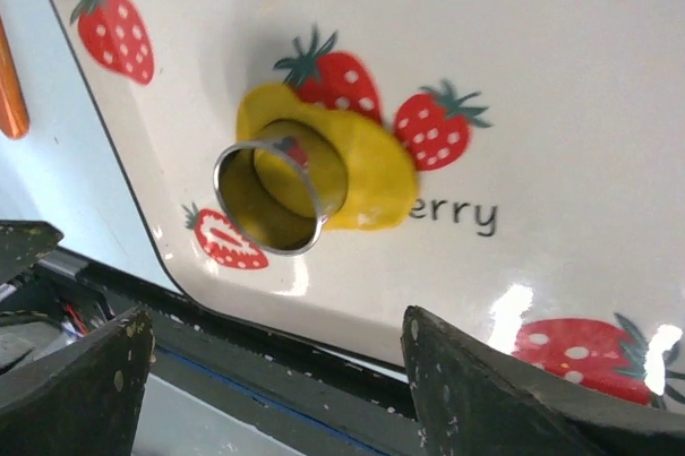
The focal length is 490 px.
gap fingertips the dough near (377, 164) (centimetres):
10.3
